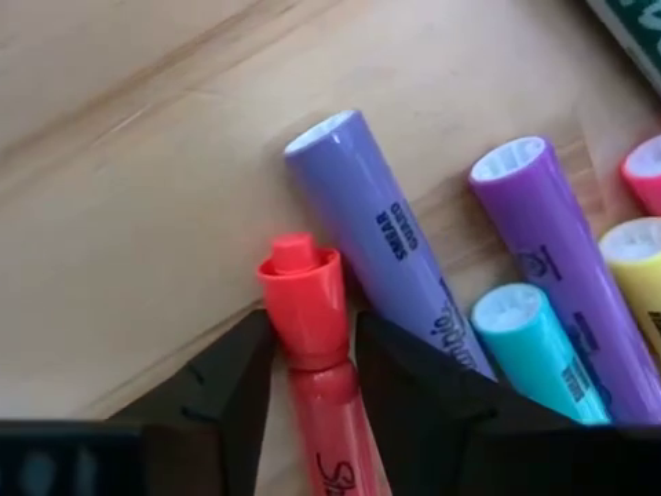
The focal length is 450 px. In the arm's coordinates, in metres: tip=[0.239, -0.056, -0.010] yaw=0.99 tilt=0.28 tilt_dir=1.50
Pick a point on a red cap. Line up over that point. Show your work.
Red cap: pixel (300, 273)
Where the gripper would land: (308, 330)
Offset right in the picture ≈ -0.006 m
Offset up in the picture ≈ 0.018 m
Picture right, in the arm's axes = (cos(yaw), sin(yaw)) = (cos(0.99), sin(0.99)) = (0.549, 0.836)
Picture up, in the arm's axes = (-sin(yaw), cos(yaw)) = (-0.836, 0.549)
Move = offset right * picture right + offset up * picture up = -0.006 * (0.549, 0.836) + 0.018 * (-0.836, 0.549) = (-0.018, 0.005) m
Goal = tip + move = (0.239, -0.056) + (-0.018, 0.005) = (0.221, -0.051) m
Length of the move = sqrt((-0.018)^2 + 0.005^2) = 0.019 m
Already lined up (within 0.02 m)? 0.019 < 0.02, so yes
